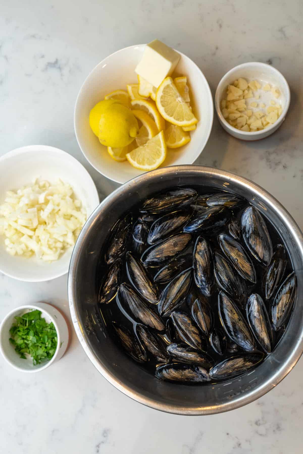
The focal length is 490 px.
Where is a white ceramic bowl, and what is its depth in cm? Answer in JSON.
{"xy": [119, 79], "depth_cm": 59.2}
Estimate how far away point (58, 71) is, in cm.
63.8
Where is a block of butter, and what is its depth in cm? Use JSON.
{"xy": [157, 62], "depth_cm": 55.6}
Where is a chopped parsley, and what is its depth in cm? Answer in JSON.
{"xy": [33, 337], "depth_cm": 59.9}
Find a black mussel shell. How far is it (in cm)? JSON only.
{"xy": [284, 301], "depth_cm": 47.9}
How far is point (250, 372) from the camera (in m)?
0.488
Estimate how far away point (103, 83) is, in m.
0.586
